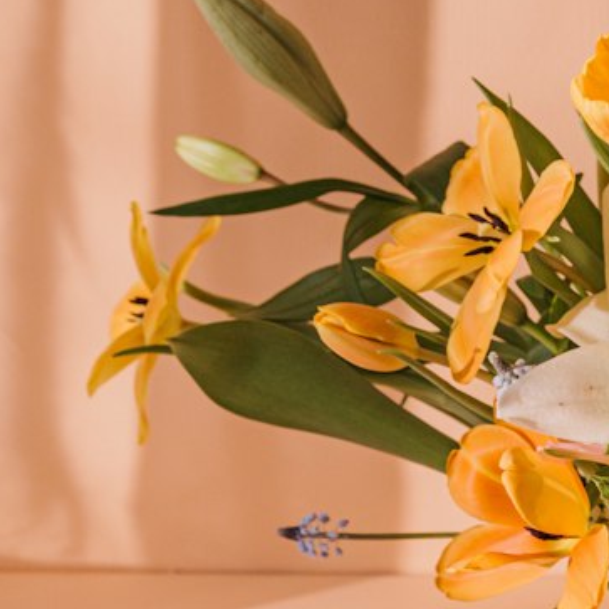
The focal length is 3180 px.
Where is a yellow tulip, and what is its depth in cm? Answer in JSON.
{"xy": [477, 235], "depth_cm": 126.6}
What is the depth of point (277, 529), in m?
1.66
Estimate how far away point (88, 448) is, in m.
1.66
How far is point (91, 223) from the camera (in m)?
1.64
